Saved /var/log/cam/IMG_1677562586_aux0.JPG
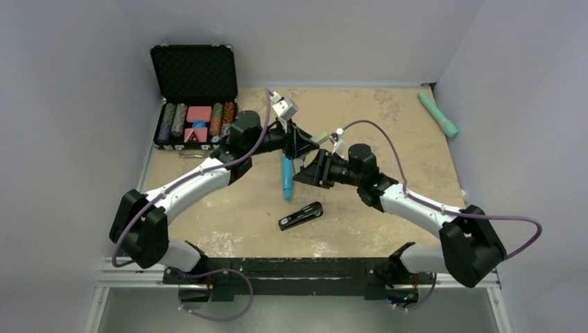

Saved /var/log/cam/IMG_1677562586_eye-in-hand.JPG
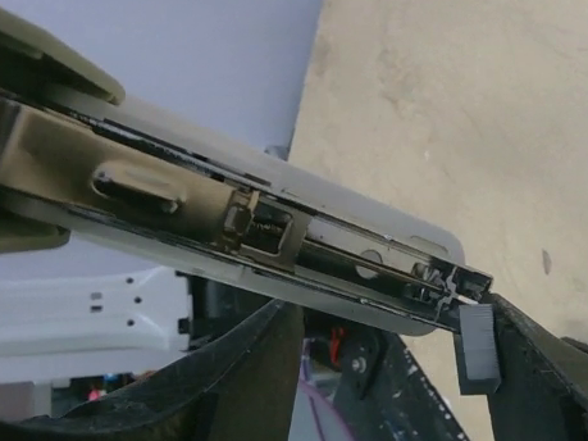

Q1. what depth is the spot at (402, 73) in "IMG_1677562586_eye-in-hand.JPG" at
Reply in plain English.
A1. It's roughly 46.0 centimeters from the lens.

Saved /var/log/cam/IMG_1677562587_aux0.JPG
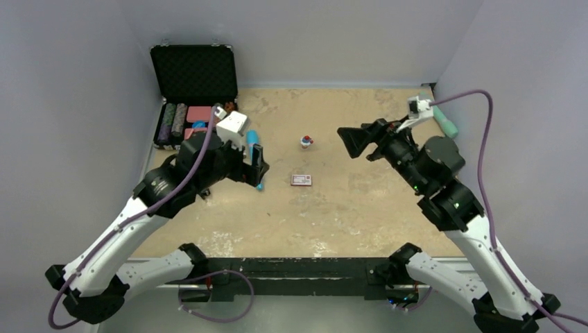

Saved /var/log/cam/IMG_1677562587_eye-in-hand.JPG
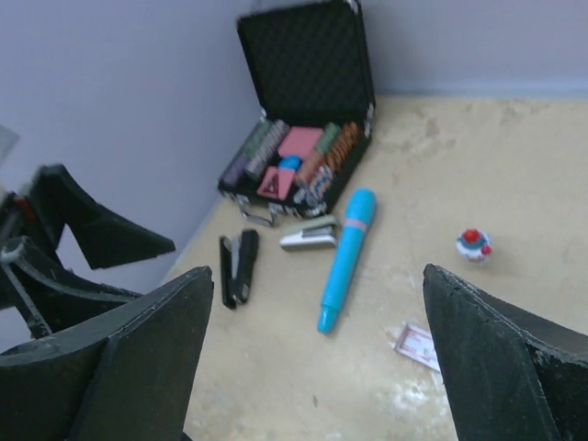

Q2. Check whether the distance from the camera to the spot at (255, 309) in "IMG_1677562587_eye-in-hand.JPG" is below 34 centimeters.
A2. No.

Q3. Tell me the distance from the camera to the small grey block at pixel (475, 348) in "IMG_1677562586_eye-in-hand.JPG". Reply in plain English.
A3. That's 11.5 centimeters.

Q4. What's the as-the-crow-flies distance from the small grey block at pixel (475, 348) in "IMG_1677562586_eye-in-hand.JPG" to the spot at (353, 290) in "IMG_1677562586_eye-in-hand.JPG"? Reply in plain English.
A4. The distance is about 3.0 centimeters.

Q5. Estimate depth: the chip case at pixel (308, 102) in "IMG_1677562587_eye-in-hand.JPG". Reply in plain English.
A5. Estimated at 82.2 centimeters.

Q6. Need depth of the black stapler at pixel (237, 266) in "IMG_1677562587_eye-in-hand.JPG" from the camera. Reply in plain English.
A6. I'd say 71.2 centimeters.

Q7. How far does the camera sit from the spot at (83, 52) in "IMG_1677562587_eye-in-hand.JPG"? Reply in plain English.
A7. 68.5 centimeters, roughly.

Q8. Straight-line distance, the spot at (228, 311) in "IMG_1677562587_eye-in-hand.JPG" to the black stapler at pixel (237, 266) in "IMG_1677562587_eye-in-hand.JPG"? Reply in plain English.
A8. About 7.8 centimeters, straight-line.

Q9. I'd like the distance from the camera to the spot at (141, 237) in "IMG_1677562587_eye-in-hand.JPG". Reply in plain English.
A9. Looks like 37.0 centimeters.

